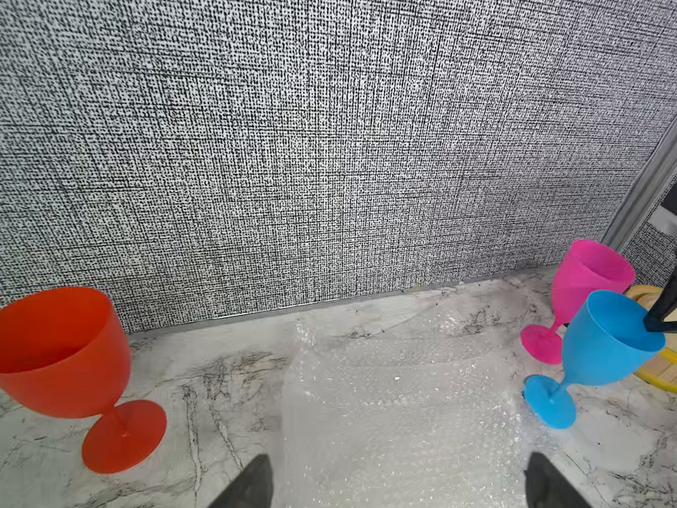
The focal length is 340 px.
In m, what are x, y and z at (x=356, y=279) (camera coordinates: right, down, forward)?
(0.034, 0.043, 0.577)

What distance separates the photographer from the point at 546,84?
45.3 cm

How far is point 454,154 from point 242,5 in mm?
304

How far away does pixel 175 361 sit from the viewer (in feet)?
1.514

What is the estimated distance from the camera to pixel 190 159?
425mm

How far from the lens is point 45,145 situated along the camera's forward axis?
1.279 feet

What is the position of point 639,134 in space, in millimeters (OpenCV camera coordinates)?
(525, -197, 529)

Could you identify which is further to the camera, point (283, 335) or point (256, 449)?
point (283, 335)

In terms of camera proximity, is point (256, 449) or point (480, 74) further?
point (480, 74)

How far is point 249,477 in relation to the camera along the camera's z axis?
83mm

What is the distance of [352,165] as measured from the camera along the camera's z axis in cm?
46.9

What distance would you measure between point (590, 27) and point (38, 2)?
22.86 inches

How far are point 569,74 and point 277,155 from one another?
41.7 centimetres

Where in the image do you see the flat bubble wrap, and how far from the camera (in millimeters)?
[395,467], 357 millimeters

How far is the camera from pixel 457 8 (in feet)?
1.259

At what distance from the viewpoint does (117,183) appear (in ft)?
1.393

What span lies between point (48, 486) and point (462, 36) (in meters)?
0.618

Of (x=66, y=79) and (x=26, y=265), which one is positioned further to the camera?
(x=26, y=265)
